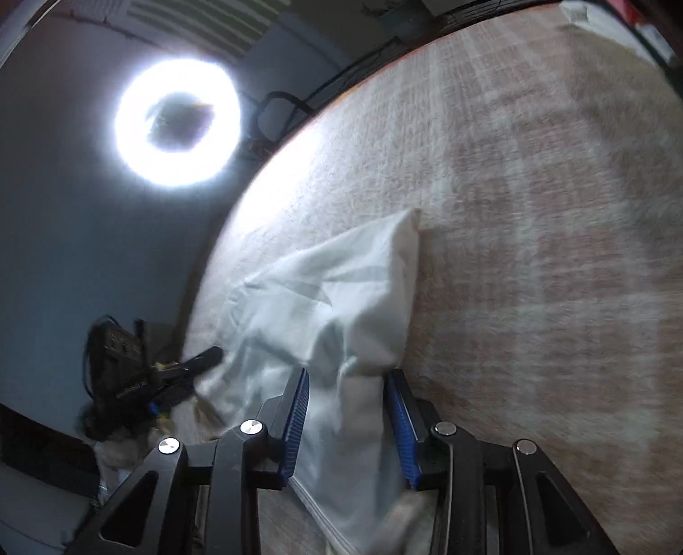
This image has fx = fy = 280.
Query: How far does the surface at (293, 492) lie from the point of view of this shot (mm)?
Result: Somewhere near 119 millimetres.
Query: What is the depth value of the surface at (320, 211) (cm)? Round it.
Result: It's about 22 centimetres away.
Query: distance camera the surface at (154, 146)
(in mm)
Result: Somewhere near 430 millimetres.
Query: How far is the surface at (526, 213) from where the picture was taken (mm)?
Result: Around 95 millimetres.
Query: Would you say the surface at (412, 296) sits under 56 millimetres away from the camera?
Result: Nope.
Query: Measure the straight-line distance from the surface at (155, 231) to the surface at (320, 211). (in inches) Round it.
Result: My estimate is 101 inches.
